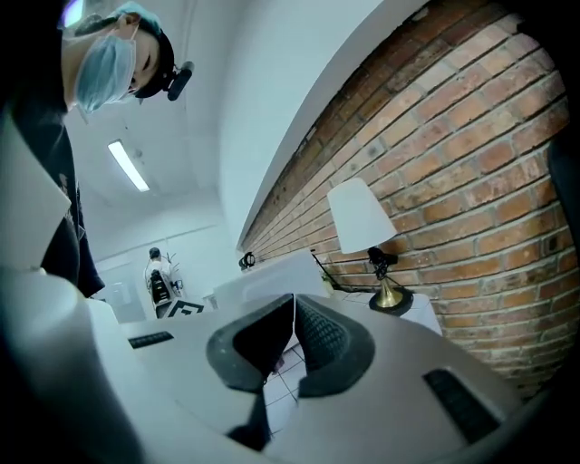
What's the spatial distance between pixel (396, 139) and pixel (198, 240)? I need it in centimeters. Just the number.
334.0

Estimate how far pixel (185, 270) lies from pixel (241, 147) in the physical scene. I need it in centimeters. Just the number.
272.7

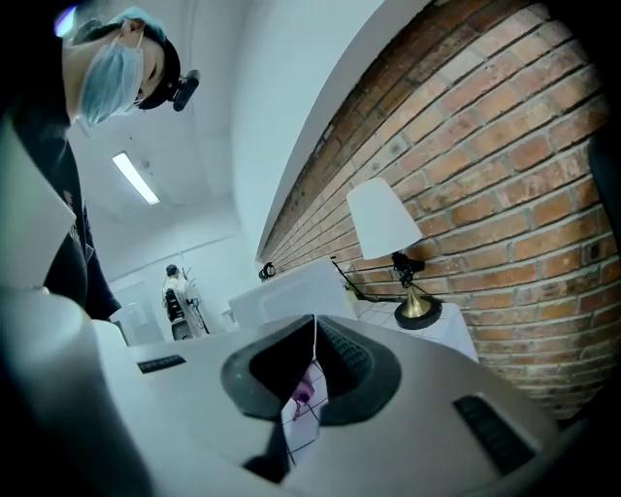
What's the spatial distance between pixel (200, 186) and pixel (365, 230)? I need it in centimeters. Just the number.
317.6

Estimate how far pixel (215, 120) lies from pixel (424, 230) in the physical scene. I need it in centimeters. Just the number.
237.6

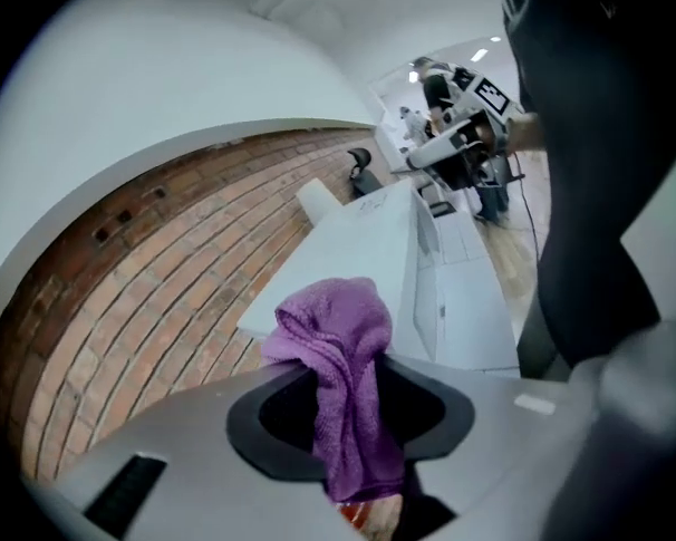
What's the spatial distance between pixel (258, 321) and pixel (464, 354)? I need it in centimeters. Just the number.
37.9

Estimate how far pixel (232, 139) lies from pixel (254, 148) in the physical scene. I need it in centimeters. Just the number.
10.3

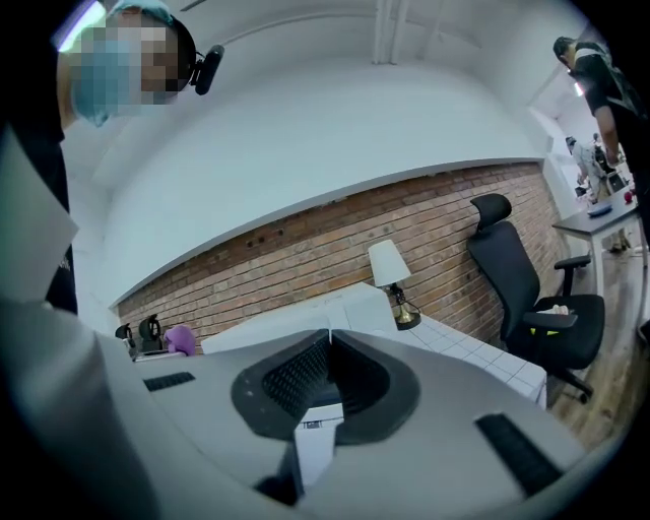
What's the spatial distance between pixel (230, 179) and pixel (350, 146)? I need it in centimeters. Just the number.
69.2

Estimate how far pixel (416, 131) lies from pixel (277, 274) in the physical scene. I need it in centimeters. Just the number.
116.8

